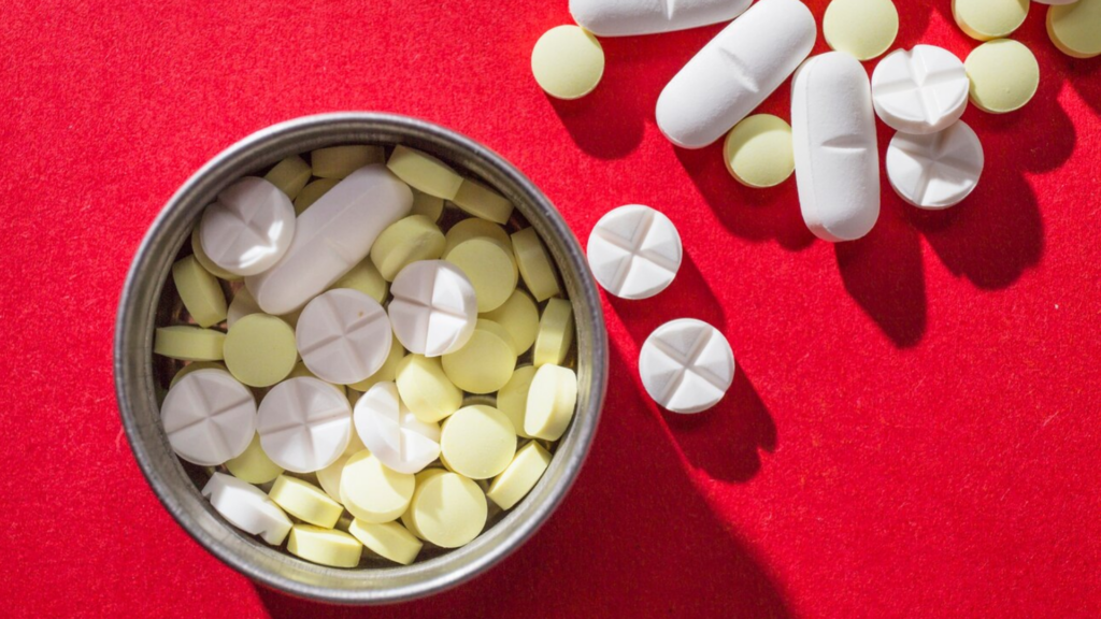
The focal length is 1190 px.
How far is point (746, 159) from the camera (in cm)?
11.8
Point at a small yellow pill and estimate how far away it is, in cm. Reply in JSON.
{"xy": [567, 61], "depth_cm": 11.7}
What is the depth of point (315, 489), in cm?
11.0
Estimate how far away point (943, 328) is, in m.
0.123
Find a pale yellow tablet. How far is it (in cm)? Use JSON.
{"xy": [260, 350], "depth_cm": 10.9}
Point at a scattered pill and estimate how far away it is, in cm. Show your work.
Location: (835, 146)
Opposite edges: (829, 52), (842, 239)
Size in the image = √((842 - 829)² + (239 - 52)²) = 187 px
True size ≈ 1.8 cm
Depth = focal length × true size / size in the image = 1190 × 1.8 / 187 = 11.5 cm
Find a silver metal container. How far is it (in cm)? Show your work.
Location: (154, 307)
Opposite edges: (157, 218), (544, 519)
Size in the image = √((544 - 157)² + (519 - 218)²) = 490 px
True size ≈ 4.1 cm
Depth = focal length × true size / size in the image = 1190 × 4.1 / 490 = 10.0 cm
